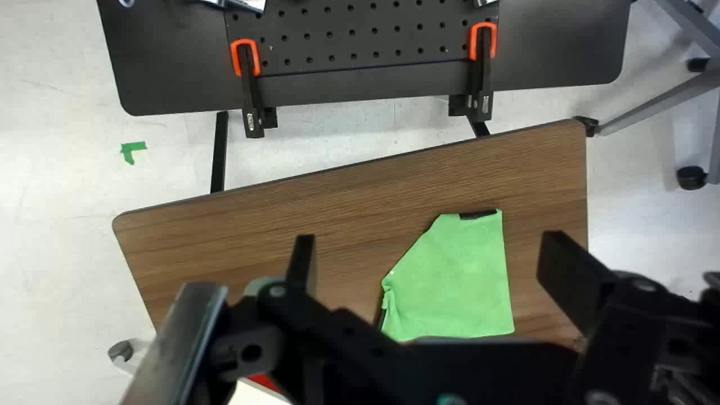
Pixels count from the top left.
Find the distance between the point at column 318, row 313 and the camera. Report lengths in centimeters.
10.6 cm
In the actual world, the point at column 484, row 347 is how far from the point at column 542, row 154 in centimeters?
49.2 cm
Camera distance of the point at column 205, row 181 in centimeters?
130.5 cm
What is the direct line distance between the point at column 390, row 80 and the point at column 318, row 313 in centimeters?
44.1 cm
